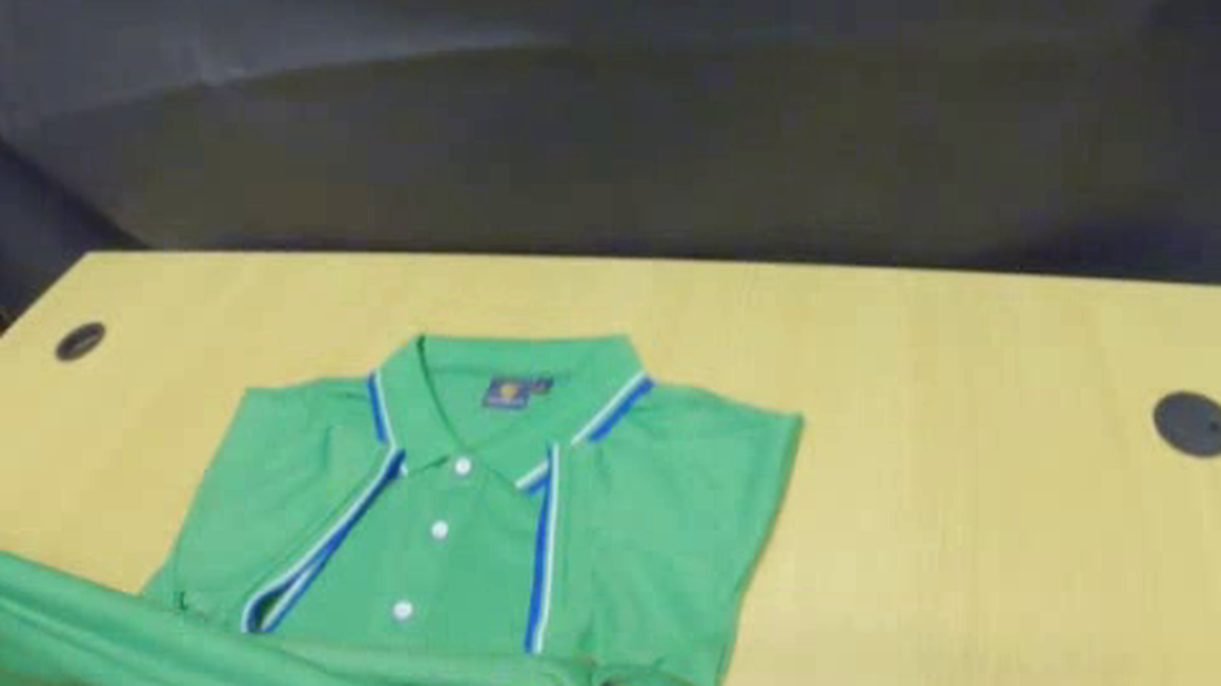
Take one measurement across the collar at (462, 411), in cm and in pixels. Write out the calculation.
Real size ≈ 15.5 cm
Endpoints: (373, 410), (622, 413)
Size in pixels = sqrt((622 - 373)^2 + (413 - 410)^2) = 249 px
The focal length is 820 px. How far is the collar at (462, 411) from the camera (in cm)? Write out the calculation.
Depth = focal length * real size / size in pixels = 820 * 15.5 / 249 = 51.0 cm
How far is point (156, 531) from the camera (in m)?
0.439
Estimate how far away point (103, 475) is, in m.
0.489
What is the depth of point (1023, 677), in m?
0.287
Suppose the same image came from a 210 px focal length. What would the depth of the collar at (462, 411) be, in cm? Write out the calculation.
Depth = focal length * real size / size in pixels = 210 * 15.5 / 249 = 13.1 cm
